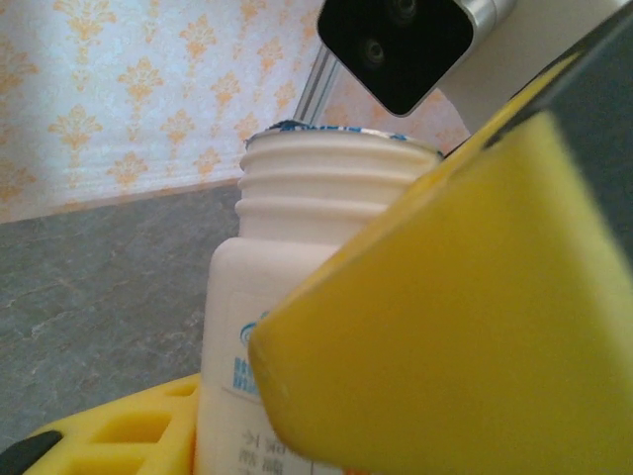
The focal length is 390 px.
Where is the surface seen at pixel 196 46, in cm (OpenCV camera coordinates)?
(-15.0, -25.0, 50.2)

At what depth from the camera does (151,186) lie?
58.0 cm

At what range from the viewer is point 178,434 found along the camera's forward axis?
0.062 meters

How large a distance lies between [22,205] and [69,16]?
0.700 feet

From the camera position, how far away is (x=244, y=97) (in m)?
0.627

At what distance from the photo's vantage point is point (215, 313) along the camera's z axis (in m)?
0.062

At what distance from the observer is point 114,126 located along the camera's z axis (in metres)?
0.480

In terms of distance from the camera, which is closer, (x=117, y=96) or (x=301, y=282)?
(x=301, y=282)

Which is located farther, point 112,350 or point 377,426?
point 112,350

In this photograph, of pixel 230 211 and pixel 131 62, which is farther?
pixel 230 211

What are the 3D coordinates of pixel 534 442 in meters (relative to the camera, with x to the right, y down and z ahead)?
(0.019, 0.017, 0.032)

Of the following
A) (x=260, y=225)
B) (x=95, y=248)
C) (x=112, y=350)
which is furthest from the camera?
(x=95, y=248)

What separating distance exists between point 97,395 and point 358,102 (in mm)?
601

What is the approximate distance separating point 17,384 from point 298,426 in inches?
13.82

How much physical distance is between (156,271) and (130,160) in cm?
17.7

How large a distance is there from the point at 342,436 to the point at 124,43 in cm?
50.5

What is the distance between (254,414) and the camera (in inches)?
2.19

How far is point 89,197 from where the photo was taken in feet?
1.659

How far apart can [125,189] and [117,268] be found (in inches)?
6.35

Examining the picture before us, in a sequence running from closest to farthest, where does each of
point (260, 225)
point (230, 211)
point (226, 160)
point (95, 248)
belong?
point (260, 225), point (95, 248), point (230, 211), point (226, 160)

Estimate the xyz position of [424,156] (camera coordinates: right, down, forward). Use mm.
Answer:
(17, -12, 59)

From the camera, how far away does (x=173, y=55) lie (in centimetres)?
48.6

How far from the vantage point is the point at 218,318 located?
0.061 meters
